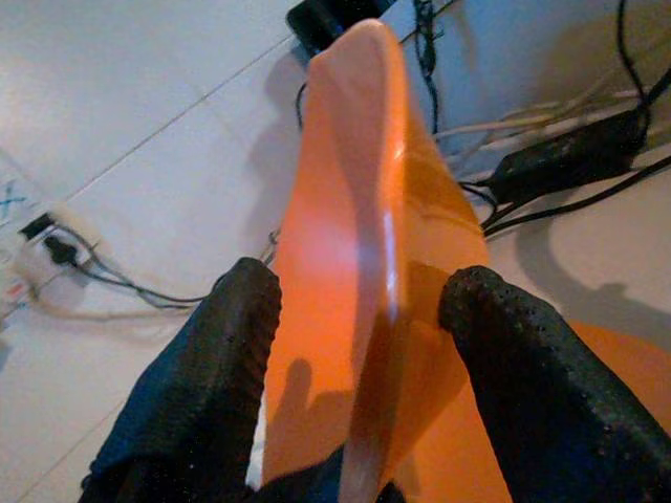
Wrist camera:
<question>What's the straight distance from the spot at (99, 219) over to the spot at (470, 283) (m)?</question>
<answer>0.640 meters.</answer>
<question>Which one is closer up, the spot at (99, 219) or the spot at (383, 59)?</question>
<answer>The spot at (383, 59).</answer>
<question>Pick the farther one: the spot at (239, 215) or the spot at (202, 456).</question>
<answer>The spot at (239, 215).</answer>
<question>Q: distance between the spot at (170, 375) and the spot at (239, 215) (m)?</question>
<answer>0.667 meters.</answer>
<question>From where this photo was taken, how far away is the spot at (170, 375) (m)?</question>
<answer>0.064 meters.</answer>
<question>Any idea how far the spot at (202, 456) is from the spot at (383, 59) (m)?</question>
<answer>0.101 meters.</answer>
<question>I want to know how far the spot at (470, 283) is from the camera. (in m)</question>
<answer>0.090 meters.</answer>
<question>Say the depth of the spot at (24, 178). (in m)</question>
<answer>0.556 meters.</answer>
